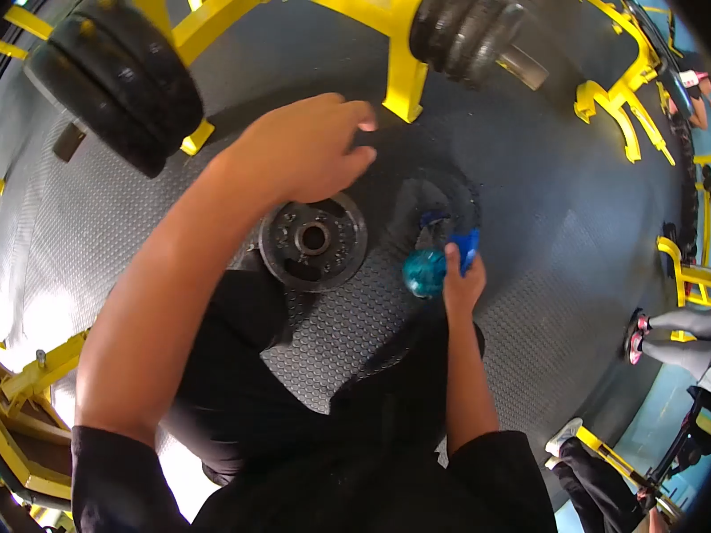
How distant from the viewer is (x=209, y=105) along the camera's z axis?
1.855 ft

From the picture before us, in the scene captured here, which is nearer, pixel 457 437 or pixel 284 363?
pixel 457 437

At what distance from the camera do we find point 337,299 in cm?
66.4

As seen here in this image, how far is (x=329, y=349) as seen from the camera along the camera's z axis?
0.677 metres

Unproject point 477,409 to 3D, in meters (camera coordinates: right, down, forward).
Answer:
(0.195, 0.222, 0.357)

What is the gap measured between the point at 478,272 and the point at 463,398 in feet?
0.723

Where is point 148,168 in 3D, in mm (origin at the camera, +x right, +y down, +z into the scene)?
(-294, -143, 292)

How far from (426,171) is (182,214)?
628 mm

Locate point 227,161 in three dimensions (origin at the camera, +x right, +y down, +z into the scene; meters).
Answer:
(-0.079, -0.066, 0.149)

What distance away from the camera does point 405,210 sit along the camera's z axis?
66.1 centimetres

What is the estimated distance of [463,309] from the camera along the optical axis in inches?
17.47

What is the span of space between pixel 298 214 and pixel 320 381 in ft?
1.430

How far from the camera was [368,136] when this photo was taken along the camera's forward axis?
0.629 m

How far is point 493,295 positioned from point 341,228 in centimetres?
47.4

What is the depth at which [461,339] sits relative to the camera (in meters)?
0.430

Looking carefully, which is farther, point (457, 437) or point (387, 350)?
point (387, 350)

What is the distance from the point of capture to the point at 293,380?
677mm

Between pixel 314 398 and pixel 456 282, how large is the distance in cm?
49.9

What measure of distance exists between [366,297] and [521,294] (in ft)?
1.611

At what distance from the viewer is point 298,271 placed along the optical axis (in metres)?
0.604
